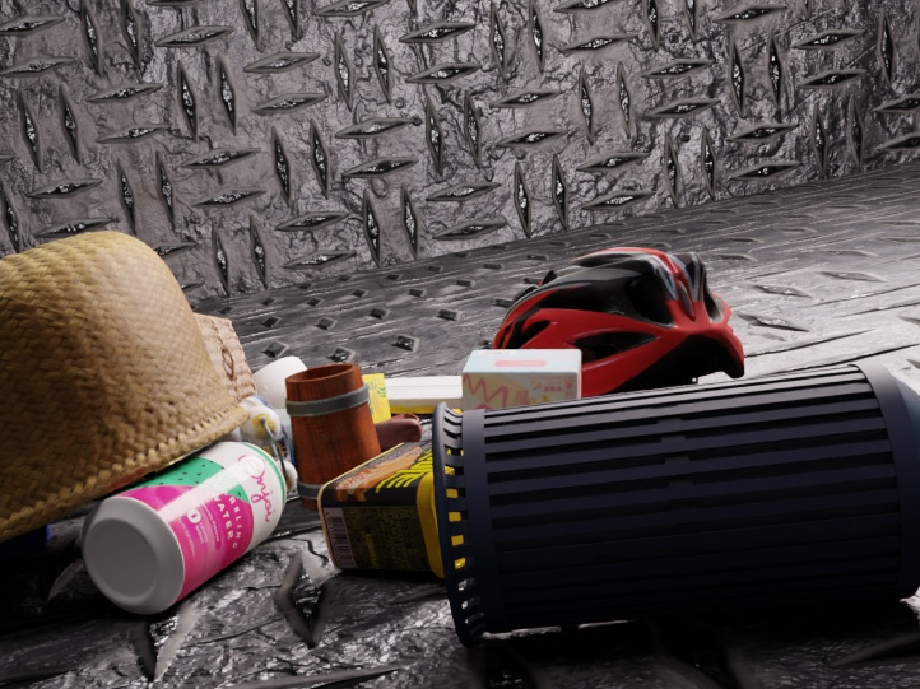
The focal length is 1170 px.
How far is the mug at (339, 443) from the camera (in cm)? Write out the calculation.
Opposite edges: (295, 373), (314, 506)
Actual span ~ 11.8 cm
Span in pixels = sqrt((314 - 295)**2 + (506 - 373)**2) = 134 px
Depth = focal length * actual span / span in pixels = 1170 * 11.8 / 134 = 103.0 cm
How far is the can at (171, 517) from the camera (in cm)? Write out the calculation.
Opposite edges: (90, 578), (287, 480)
Actual span ~ 16.5 cm
Span in pixels = sqrt((287 - 90)**2 + (578 - 480)**2) = 220 px
Depth = focal length * actual span / span in pixels = 1170 * 16.5 / 220 = 87.8 cm
